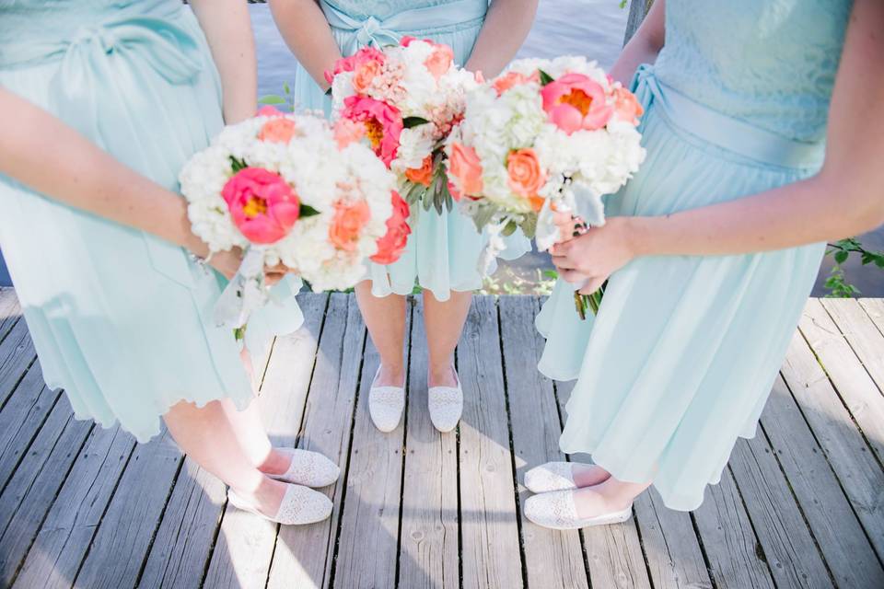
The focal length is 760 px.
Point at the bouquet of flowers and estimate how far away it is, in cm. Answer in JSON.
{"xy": [542, 150], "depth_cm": 96.3}
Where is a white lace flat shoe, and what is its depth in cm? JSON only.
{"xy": [566, 513], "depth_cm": 158.3}
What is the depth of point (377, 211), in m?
1.007
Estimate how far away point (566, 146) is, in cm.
96.3
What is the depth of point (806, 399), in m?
1.920
